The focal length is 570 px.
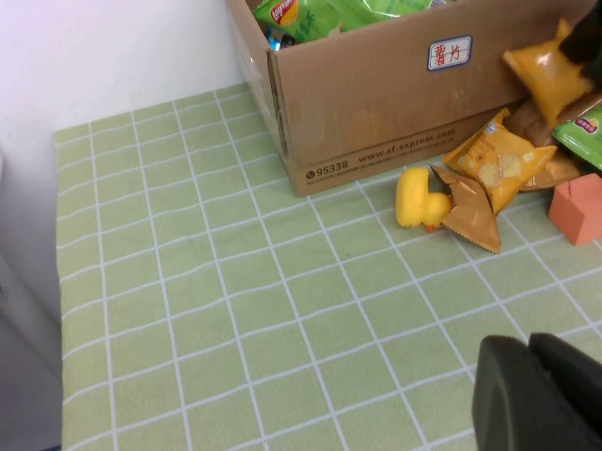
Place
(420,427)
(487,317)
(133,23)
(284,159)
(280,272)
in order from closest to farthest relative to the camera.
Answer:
(420,427) → (487,317) → (280,272) → (284,159) → (133,23)

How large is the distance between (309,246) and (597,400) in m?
0.402

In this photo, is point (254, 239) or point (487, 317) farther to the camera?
point (254, 239)

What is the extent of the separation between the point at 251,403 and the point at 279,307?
81 millimetres

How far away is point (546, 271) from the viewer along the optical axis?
444 mm

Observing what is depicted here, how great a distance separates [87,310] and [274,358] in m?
0.166

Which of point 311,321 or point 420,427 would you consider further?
point 311,321

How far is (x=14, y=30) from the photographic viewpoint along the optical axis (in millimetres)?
566

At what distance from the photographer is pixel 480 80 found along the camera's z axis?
19.43 inches

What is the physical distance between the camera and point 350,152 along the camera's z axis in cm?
50.3

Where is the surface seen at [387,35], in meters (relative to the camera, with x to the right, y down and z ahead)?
(0.067, -0.149, 0.429)

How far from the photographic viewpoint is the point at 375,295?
44.3 centimetres

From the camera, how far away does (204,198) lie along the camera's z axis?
1.786ft

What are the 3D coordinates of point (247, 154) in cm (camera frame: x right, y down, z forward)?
(-5.1, -8.1, 58.4)

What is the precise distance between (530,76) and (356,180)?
0.170 m

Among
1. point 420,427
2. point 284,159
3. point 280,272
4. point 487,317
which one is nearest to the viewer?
point 420,427

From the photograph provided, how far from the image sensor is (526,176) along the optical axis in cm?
47.0

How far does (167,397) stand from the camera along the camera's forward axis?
0.404m

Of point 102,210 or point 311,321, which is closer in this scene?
point 311,321

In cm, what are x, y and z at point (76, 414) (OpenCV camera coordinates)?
(-15.6, 12.9, 40.4)

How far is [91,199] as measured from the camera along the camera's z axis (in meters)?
0.563

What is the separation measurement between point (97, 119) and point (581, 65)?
0.500 m

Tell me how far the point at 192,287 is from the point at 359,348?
0.490 feet
